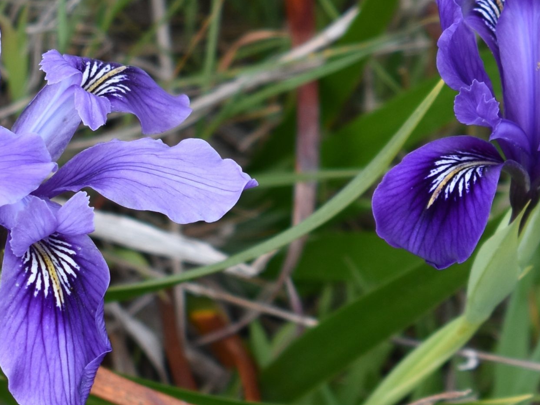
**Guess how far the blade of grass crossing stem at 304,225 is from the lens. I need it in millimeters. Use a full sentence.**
The blade of grass crossing stem at 304,225 has a depth from the camera of 188mm.

